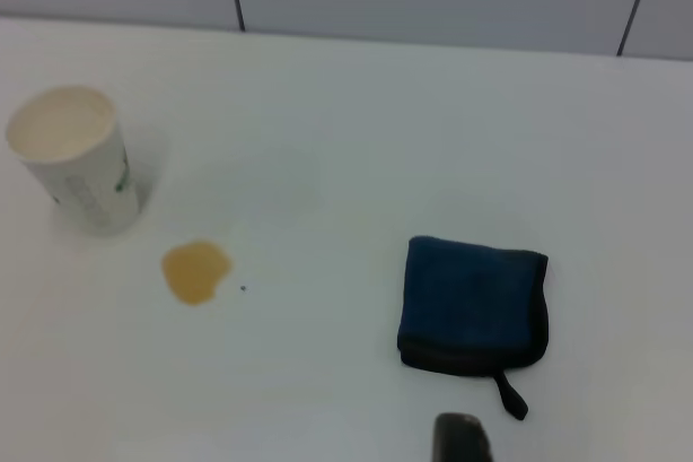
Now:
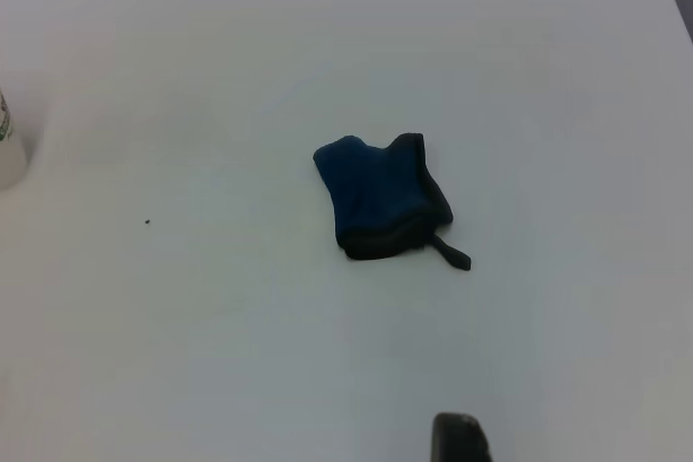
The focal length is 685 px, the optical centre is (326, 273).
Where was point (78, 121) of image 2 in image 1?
[193, 170]
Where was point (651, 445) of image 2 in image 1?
out of view
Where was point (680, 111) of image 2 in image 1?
out of view
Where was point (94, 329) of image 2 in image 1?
[185, 396]
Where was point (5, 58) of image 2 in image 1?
[129, 95]
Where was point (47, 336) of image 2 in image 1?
[139, 396]
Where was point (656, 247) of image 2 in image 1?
out of view
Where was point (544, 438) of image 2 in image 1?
out of view
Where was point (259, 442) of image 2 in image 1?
out of view
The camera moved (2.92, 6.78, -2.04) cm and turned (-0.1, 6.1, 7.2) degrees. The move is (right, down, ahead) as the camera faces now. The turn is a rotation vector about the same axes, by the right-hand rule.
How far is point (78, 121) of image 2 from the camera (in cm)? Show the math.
In image 1: (193, 170)
Lens distortion: small
Without the rotation = (193, 170) rotated by (0.1, -6.1, -7.2) degrees = (103, 189)
Parallax in y = 189 - 121 = 68 px
Pixels from centre = 189 - 273 = -84 px
Depth = (focal length * move down - pixels from centre * move ahead) / parallax = (685 * 6.78 - (-84) * (-2.04)) / 68 = (4644.3 - 171.36) / 68 = 4472.94 / 68 = 65.8 cm
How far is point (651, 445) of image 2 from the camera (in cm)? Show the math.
In image 1: out of view, so can't triangulate
Estimated depth ≈ 47.7 cm
